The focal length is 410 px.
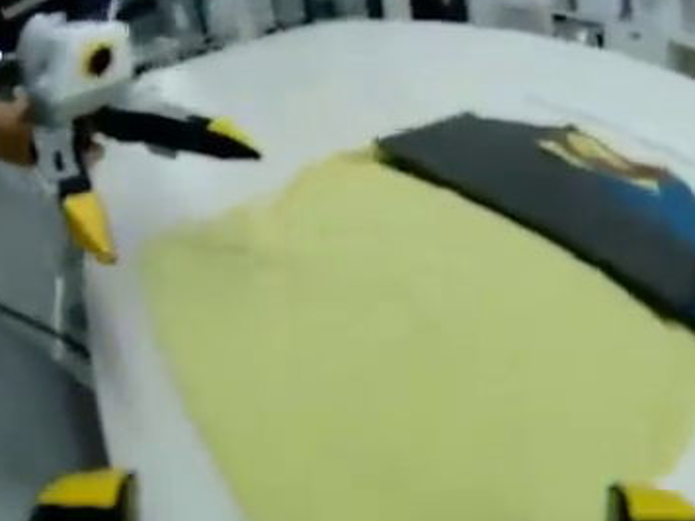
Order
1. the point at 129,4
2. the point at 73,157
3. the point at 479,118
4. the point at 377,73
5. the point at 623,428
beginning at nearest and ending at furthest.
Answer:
1. the point at 623,428
2. the point at 73,157
3. the point at 479,118
4. the point at 377,73
5. the point at 129,4

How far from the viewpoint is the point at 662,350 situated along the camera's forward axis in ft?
0.543

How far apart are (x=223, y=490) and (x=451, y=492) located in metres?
0.103

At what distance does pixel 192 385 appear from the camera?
0.703ft

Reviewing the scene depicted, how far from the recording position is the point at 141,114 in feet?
0.897

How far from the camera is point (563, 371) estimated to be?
0.174 metres

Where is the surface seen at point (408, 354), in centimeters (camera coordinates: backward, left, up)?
(-20.4, -3.1, -4.8)

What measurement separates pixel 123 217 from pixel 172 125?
0.596 feet

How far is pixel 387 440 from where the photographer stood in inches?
6.65

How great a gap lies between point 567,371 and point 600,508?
0.071 m

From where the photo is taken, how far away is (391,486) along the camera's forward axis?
15.1cm

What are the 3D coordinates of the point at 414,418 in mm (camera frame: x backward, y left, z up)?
(-174, -30, -72)

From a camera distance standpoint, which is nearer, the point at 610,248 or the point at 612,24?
the point at 610,248

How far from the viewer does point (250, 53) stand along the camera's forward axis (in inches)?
49.36

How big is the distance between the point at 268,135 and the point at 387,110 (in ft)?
0.512

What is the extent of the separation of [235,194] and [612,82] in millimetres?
595

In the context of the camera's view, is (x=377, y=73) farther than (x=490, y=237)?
Yes

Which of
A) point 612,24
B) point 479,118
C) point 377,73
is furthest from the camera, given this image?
point 612,24

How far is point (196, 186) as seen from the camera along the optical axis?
42.8cm

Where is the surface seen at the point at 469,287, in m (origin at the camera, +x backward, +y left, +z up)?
(-0.231, -0.071, -0.016)

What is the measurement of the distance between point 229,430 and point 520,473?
0.139 meters

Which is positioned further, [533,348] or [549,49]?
[549,49]

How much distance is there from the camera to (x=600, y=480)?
128 millimetres
